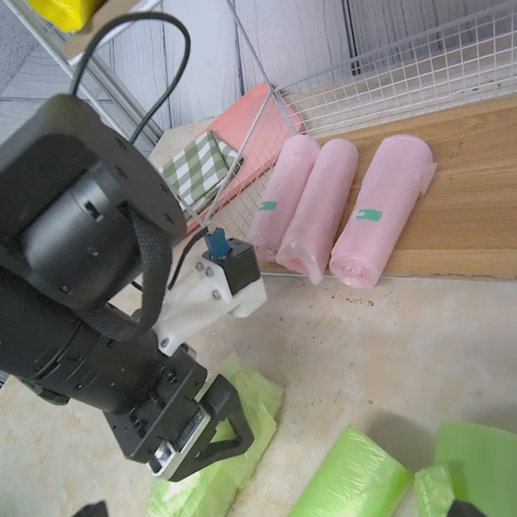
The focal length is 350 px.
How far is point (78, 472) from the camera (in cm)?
40.6
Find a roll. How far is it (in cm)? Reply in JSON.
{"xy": [305, 249], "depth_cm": 30.8}
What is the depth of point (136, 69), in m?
0.701
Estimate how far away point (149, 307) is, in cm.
16.3
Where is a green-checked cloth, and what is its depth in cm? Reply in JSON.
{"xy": [194, 172], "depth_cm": 56.7}
